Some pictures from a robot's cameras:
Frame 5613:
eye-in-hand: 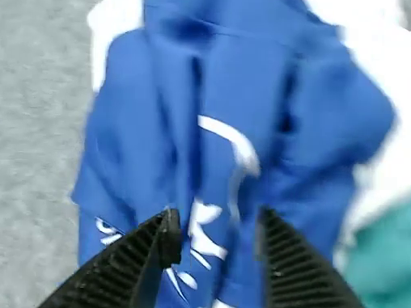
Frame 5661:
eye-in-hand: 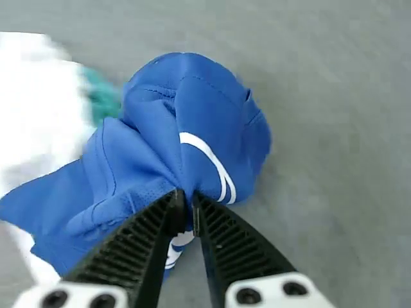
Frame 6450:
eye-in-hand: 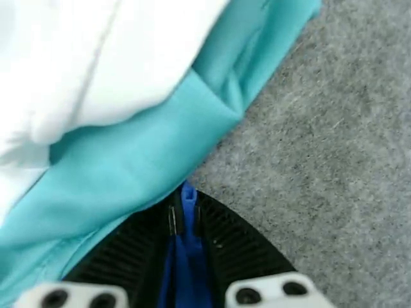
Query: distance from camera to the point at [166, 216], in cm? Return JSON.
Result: {"answer_cm": 11.2}
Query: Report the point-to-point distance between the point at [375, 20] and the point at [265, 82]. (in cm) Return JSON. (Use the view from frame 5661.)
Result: {"answer_cm": 15.7}
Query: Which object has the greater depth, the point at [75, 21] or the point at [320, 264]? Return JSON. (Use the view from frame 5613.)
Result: {"answer": "point at [75, 21]"}
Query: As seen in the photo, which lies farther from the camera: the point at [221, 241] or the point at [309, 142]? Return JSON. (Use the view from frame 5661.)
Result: {"answer": "point at [309, 142]"}
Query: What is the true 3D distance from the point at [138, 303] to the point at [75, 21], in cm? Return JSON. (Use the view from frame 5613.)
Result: {"answer_cm": 27.6}
